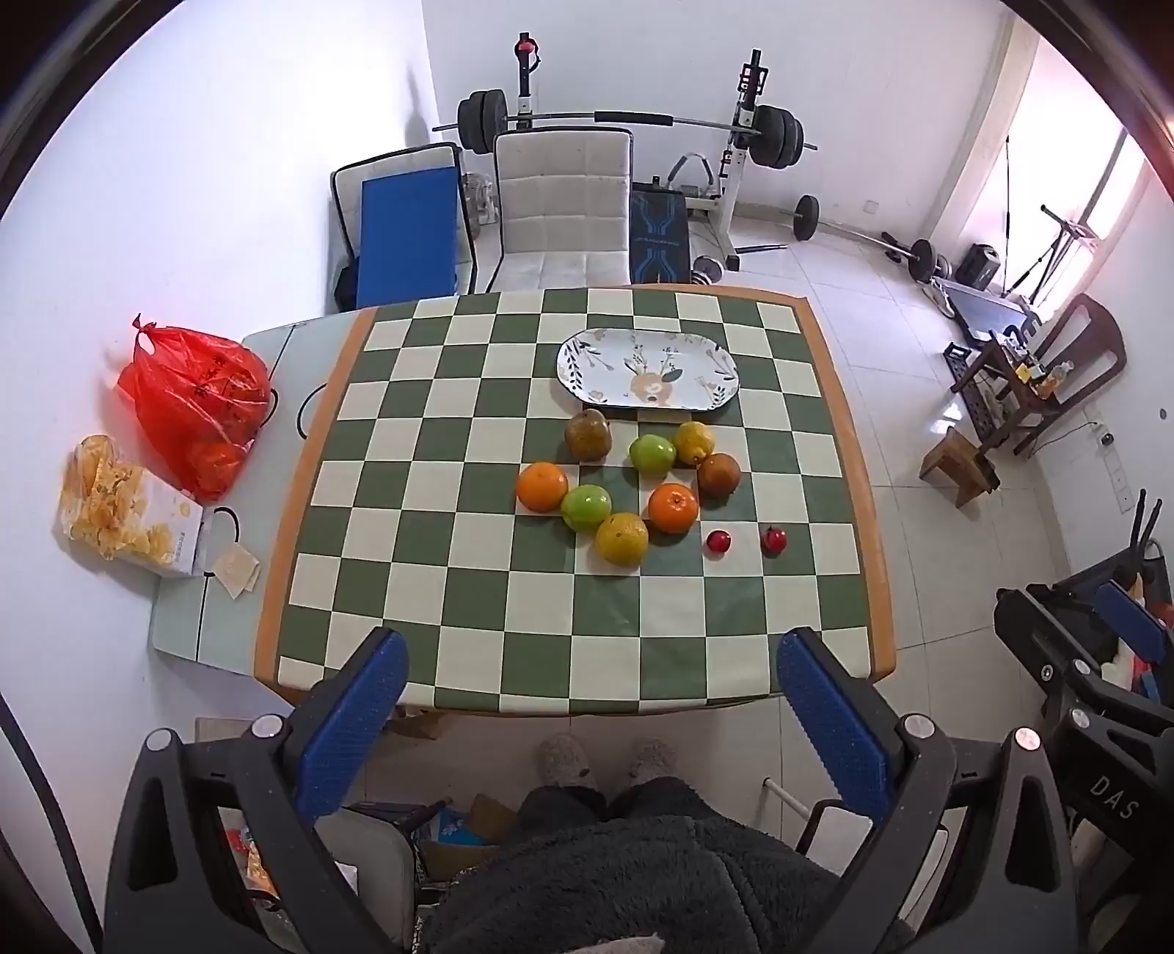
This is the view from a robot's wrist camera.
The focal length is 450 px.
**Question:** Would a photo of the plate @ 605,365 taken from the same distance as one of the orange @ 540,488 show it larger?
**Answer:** Yes.

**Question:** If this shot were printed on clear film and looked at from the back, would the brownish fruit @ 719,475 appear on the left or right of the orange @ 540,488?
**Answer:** Left.

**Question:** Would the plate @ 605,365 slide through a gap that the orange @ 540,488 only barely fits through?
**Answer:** No.

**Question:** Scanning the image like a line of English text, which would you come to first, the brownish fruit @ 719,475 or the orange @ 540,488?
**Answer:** The orange.

